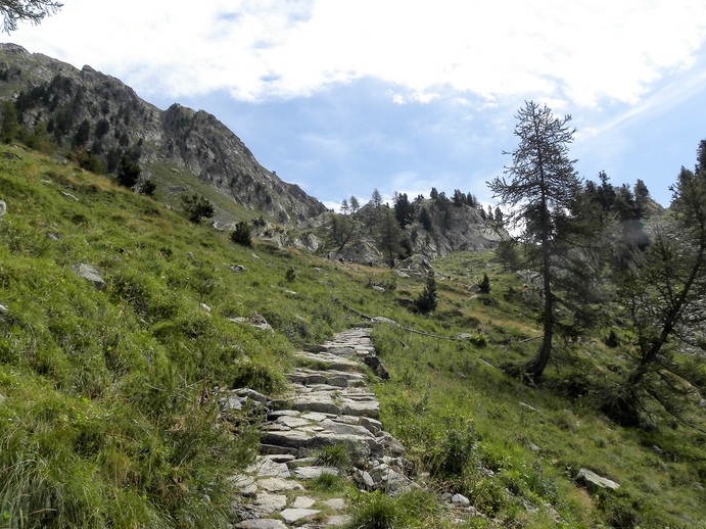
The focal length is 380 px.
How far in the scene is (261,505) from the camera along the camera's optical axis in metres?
4.70

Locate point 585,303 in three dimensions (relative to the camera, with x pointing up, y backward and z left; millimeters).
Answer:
(-2137, -20206, -12790)

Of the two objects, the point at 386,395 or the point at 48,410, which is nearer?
the point at 48,410

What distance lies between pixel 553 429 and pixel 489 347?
394 inches

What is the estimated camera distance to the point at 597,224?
19.3 metres

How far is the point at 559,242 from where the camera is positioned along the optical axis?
20.4 metres

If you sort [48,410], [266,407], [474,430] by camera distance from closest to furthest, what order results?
[48,410], [266,407], [474,430]

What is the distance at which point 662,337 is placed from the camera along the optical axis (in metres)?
18.7

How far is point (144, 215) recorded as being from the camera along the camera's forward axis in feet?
68.6

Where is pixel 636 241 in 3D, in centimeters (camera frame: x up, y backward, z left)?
(428, -6713, -5212)

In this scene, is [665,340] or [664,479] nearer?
[664,479]

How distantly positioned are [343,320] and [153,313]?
11091 mm

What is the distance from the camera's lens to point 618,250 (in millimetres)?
55435

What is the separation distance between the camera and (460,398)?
12.9 metres

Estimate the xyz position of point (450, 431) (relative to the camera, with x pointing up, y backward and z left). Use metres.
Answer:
(-3.40, -7.71, -2.00)

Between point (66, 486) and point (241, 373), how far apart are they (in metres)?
5.27

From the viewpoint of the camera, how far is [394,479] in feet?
19.4

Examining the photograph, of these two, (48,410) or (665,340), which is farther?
(665,340)

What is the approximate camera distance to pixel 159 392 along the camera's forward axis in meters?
5.21

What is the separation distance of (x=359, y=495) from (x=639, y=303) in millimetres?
21858

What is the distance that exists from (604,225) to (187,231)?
2298 cm

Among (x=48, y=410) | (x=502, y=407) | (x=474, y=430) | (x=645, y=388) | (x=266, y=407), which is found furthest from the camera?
(x=645, y=388)

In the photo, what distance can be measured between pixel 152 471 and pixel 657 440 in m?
19.4
